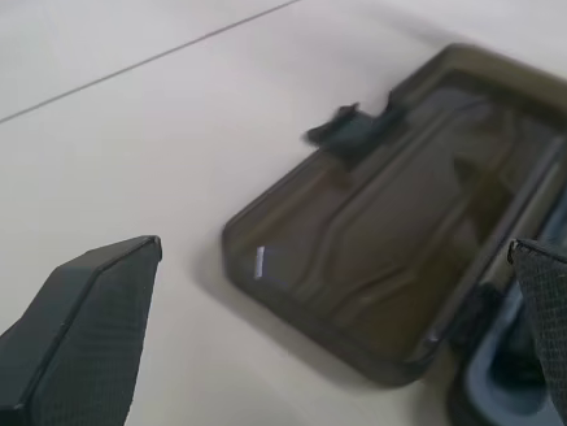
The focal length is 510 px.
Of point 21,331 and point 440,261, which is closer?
point 21,331

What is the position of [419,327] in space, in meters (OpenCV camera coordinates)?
(0.045, 0.038, 0.167)

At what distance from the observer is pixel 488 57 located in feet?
0.970

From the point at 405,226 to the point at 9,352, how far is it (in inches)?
6.44

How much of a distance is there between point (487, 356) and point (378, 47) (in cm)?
22.3

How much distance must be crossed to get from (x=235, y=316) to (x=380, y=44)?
0.705ft

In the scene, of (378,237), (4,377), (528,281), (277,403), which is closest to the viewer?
(4,377)

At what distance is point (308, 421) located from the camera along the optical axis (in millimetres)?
151

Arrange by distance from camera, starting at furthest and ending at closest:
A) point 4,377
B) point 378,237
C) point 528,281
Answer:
point 378,237, point 528,281, point 4,377

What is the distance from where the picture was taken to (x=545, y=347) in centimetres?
8.8

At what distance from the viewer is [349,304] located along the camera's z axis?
17.1 centimetres

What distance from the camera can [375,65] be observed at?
0.985ft

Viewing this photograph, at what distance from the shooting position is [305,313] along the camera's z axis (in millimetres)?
167

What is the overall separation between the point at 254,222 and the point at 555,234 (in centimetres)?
11.1

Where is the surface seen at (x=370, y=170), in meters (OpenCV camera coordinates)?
(0.038, -0.019, 0.225)

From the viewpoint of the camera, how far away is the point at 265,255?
7.32 inches

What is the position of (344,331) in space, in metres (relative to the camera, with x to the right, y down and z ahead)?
(0.019, 0.038, 0.162)

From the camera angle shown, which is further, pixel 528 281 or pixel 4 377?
pixel 528 281

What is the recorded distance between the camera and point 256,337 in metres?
0.170

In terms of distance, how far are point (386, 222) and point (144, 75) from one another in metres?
0.158

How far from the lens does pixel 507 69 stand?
29.1cm
